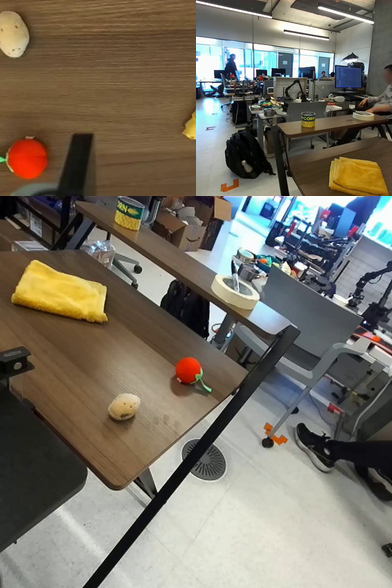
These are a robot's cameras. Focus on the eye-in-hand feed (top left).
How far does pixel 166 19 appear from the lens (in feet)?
1.941

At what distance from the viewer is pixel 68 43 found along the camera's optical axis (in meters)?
0.624

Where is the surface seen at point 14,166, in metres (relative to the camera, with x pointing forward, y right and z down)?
(0.673, -0.110, 0.092)

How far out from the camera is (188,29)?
23.28 inches

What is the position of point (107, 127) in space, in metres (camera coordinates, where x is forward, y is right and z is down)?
(0.662, 0.014, 0.040)

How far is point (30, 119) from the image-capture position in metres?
0.676

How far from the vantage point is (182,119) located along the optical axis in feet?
2.098

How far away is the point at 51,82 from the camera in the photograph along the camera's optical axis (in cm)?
64.9

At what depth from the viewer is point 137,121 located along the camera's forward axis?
0.651m

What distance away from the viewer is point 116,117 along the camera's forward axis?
2.146 ft

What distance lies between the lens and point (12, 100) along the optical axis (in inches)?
26.34

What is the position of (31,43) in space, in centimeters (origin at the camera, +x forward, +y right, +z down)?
(63.3, -8.2, -6.9)
